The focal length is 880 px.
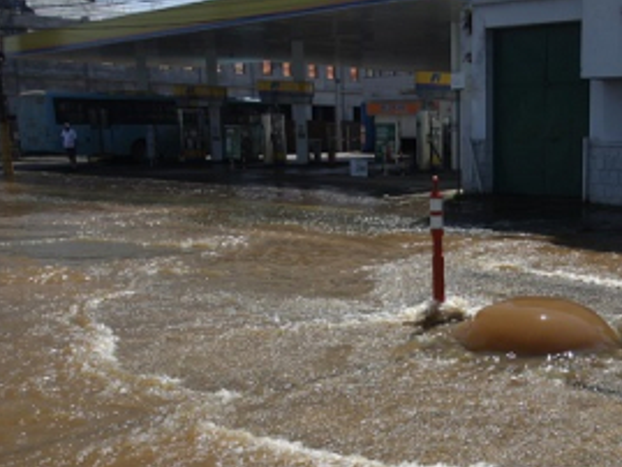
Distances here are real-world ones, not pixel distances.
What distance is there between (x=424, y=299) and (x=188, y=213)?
10743 mm

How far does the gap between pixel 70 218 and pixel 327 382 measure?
43.7ft

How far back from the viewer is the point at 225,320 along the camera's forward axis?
8527 millimetres

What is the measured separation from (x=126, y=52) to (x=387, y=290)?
34861 millimetres

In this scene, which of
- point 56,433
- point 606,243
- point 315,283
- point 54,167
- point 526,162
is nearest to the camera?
point 56,433

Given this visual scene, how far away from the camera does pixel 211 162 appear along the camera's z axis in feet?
131

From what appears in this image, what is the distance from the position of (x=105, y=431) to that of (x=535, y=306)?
11.0 feet

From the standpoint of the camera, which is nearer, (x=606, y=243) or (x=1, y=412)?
(x=1, y=412)

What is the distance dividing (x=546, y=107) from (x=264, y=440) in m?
17.3

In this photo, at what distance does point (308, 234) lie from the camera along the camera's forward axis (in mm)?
15374

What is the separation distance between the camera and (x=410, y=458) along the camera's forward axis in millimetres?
4714

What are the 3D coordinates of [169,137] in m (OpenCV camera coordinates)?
(-6.02, -4.19, 43.20)

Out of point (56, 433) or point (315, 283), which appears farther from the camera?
point (315, 283)

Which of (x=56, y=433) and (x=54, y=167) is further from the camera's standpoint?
(x=54, y=167)

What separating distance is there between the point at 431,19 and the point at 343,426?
25.2 m

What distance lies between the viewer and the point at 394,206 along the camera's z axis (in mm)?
20127

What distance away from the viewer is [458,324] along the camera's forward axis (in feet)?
25.0

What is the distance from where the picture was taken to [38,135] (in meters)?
45.3

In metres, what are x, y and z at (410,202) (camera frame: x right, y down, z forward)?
(2.40, -0.74, 21.10)

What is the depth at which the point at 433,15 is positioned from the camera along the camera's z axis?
27.8 m

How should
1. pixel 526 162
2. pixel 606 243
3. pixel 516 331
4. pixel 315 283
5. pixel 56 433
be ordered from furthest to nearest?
1. pixel 526 162
2. pixel 606 243
3. pixel 315 283
4. pixel 516 331
5. pixel 56 433

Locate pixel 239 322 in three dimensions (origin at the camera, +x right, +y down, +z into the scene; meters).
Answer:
(-0.62, 0.84, 8.40)

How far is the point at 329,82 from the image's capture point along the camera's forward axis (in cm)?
7432
